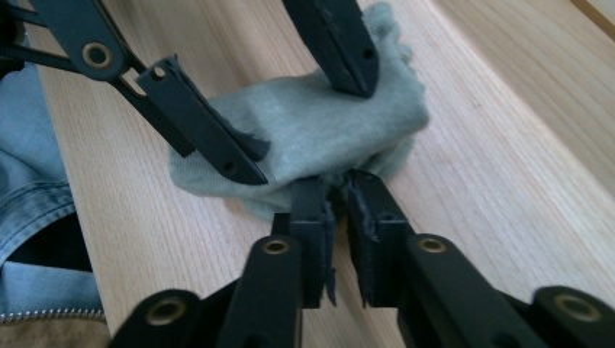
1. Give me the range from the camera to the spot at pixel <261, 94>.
9.6 cm.
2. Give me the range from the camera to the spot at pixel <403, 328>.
6.3 cm.
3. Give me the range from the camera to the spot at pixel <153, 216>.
12.4 cm.
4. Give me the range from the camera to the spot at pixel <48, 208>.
17.9 cm.
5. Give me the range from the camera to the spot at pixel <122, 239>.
12.3 cm.
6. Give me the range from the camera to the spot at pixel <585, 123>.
11.3 cm.
